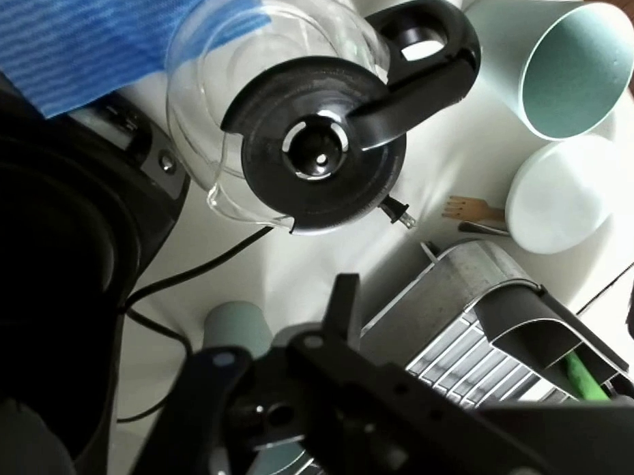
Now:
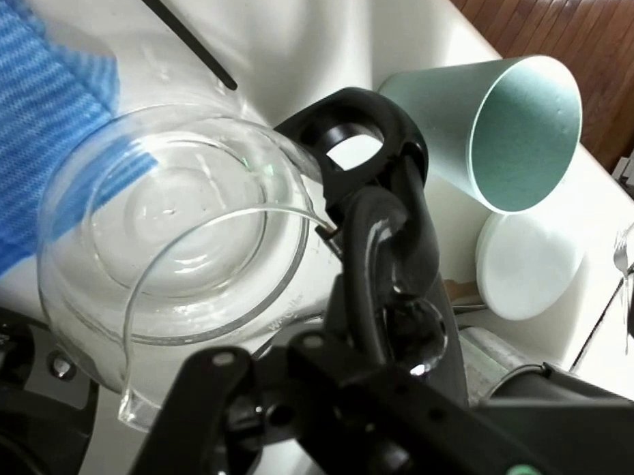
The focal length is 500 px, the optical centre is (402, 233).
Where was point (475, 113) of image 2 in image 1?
[537, 40]
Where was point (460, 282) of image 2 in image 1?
[491, 206]
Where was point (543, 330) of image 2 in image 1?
[555, 274]
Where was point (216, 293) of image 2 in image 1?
hidden
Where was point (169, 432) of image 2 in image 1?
on the gripper
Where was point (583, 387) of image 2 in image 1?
[567, 314]
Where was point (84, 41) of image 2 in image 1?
out of view
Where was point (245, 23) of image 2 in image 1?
out of view
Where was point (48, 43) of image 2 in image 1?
out of view
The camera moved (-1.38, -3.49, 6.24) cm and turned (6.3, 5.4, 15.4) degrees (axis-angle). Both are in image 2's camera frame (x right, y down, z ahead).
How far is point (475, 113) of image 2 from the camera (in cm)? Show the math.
Match in image 1: (537, 40)
Lens distortion: small
With the camera's turn undone = (537, 40) rotated by (-6.3, -5.4, -15.4) degrees = (438, 82)
Parallax in x = 438 - 475 = -37 px
Pixels from centre = 438 - 402 = 36 px
Depth = (focal length × move right - pixels from centre × move ahead) / parallax = (500 × (-1.38) - 36 × 6.24) / (-37) = (-690 - 224.64) / (-37) = -914.64 / (-37) = 24.7 cm
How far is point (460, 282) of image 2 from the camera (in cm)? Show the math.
Match in image 1: (491, 206)
Lens distortion: small
With the camera's turn undone = (491, 206) rotated by (-6.3, -5.4, -15.4) degrees = (441, 244)
Parallax in y = 244 - 282 = -38 px
Pixels from centre = 244 - 233 = 11 px
Depth = (focal length × move down - pixels from centre × move ahead) / parallax = (500 × (-3.49) - 11 × 6.24) / (-38) = (-1745 - 68.64) / (-38) = -1813.64 / (-38) = 47.7 cm
